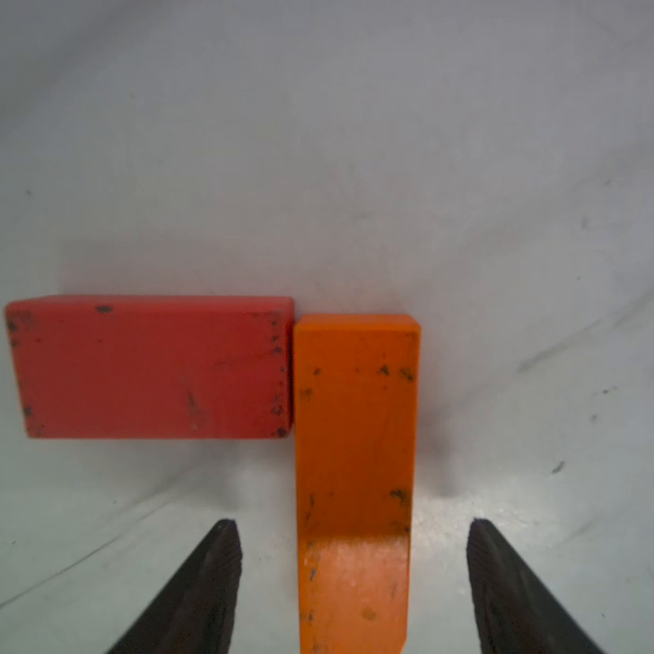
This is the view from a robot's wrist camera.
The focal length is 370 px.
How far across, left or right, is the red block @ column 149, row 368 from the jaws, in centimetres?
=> 4.2 cm left
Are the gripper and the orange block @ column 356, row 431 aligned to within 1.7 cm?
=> no
